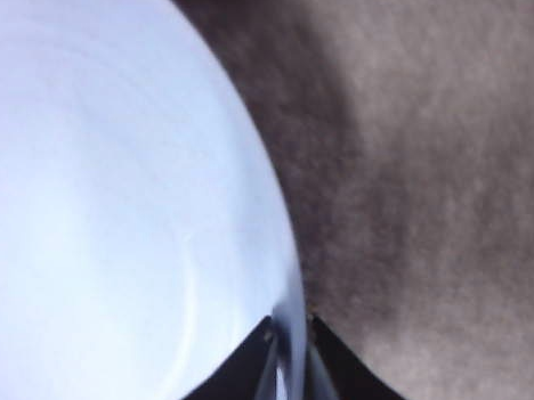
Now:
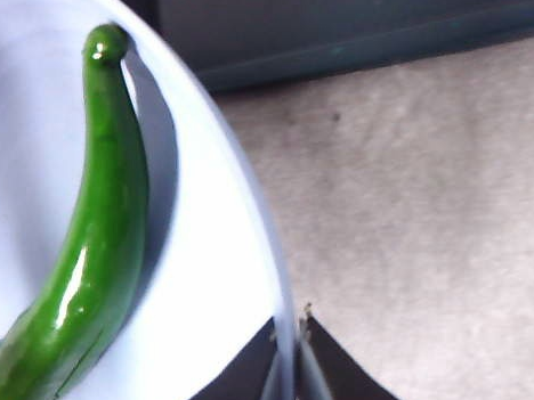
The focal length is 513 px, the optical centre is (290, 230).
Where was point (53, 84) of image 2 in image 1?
out of view
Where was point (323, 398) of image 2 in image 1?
on the gripper
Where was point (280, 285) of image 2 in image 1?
moved
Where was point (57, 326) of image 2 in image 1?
out of view
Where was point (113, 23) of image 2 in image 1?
out of view
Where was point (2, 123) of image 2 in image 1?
out of view
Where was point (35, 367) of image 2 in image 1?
out of view
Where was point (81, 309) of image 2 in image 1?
out of view
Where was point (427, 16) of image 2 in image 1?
out of view
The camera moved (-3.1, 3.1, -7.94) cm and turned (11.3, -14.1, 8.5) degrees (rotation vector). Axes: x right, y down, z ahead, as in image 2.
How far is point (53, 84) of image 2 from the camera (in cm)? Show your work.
In image 1: out of view, so can't triangulate
Depth ≈ 16.3 cm
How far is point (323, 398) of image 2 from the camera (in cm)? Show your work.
In image 1: it moves with the camera, so can't triangulate
Depth ≈ 9.2 cm
